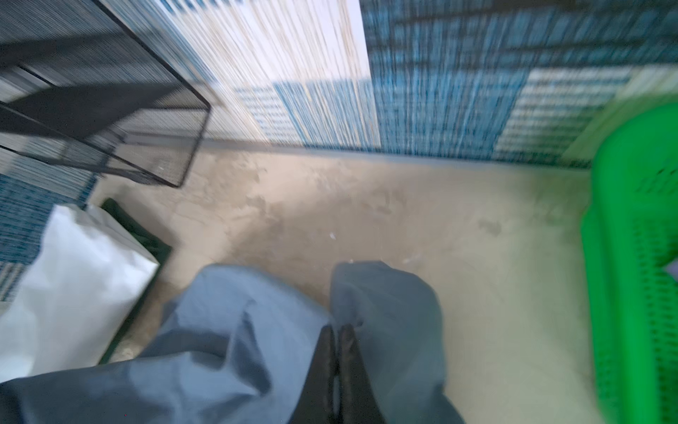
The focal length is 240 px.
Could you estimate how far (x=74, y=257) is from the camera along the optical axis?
36.1cm

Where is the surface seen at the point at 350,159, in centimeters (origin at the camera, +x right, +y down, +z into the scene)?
(2.2, -6.8, 34.6)

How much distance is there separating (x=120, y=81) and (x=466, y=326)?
0.573 meters

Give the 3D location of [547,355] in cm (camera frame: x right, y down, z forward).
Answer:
(19.2, 12.3, 21.4)

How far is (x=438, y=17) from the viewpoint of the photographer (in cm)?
18.7

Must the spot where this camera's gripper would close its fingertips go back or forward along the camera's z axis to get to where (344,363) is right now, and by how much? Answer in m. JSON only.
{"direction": "back", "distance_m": 0.021}

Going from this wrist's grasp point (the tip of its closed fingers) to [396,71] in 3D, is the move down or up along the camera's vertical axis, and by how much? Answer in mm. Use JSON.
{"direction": "up", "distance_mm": 179}

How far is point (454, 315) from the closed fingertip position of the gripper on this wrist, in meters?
0.201

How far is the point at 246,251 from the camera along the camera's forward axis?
34.2 centimetres

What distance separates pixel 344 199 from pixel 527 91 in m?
0.215

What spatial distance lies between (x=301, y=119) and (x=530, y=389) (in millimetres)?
374

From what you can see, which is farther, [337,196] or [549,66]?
[337,196]

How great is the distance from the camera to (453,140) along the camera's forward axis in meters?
0.297

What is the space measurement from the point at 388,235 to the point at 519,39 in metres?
0.203

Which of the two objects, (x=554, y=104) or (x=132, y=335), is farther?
(x=132, y=335)

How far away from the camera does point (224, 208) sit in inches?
15.05

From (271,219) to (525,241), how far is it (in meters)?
0.308

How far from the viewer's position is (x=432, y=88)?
0.794 feet

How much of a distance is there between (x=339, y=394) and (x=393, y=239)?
220 millimetres

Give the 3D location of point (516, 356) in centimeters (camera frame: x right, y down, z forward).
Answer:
(16.8, 12.7, 22.0)

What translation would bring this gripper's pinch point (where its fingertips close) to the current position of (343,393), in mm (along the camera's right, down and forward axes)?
(3, -4, -30)

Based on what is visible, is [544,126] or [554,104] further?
[544,126]

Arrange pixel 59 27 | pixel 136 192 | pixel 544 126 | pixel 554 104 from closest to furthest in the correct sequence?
pixel 554 104, pixel 544 126, pixel 59 27, pixel 136 192

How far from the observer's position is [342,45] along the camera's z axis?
0.229 metres

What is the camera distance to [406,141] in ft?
1.052

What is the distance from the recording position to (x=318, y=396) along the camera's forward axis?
0.062 m

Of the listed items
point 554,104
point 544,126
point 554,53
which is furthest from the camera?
point 544,126
